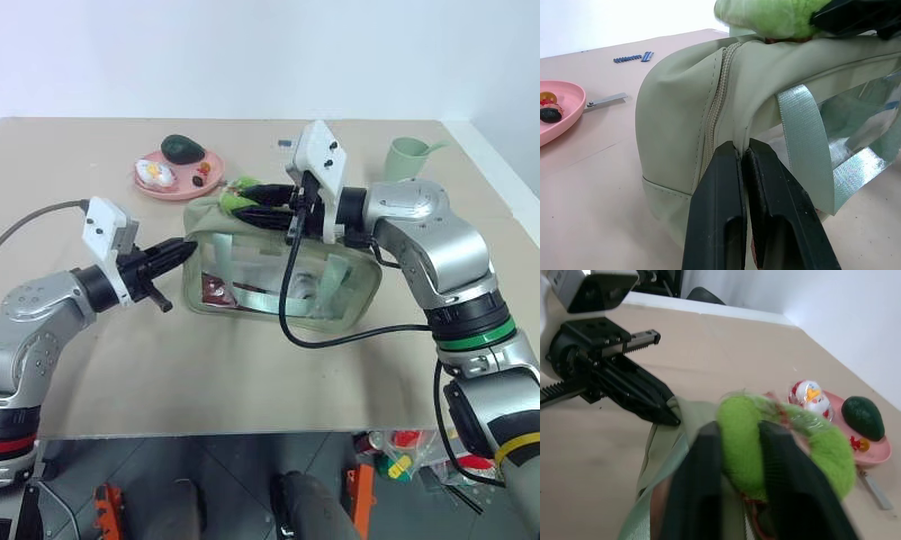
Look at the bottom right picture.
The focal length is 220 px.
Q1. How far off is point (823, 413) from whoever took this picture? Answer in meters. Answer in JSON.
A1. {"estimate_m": 0.380}

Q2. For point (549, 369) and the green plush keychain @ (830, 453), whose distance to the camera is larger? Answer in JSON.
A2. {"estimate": "point (549, 369)"}

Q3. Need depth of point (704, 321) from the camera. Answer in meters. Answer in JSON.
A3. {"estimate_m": 0.637}

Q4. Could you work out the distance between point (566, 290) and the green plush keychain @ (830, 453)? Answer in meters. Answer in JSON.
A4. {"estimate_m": 0.172}

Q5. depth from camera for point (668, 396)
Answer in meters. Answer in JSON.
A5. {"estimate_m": 0.164}

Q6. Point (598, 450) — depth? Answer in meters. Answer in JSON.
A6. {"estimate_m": 0.251}

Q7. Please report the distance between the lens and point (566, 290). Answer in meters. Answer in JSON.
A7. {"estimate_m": 0.131}

